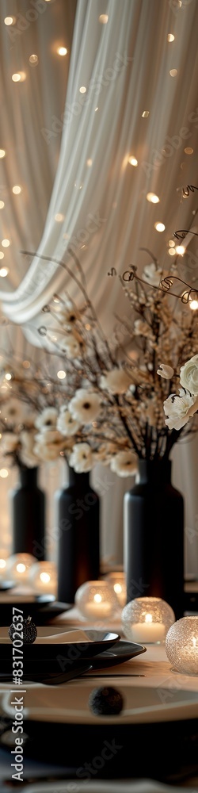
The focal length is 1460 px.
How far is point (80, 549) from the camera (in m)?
2.942
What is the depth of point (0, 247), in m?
3.601
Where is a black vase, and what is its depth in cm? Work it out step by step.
Position in the image: (154, 537)
Edges: (150, 461), (176, 618)
Span in pixels = √((176 − 150)² + (618 − 461)²) = 159 px
Actual span ≈ 27.7 cm
Depth = focal length × actual span ÷ span in pixels = 1460 × 27.7 ÷ 159 = 254.4 cm
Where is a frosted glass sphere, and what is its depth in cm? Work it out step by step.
Position in the image: (146, 620)
Edges: (122, 625), (174, 614)
Span in pixels = √((174 − 122)² + (625 − 614)²) = 53 px
Actual span ≈ 8.5 cm
Depth = focal length × actual span ÷ span in pixels = 1460 × 8.5 ÷ 53 = 234.2 cm
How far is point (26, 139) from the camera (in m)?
3.457
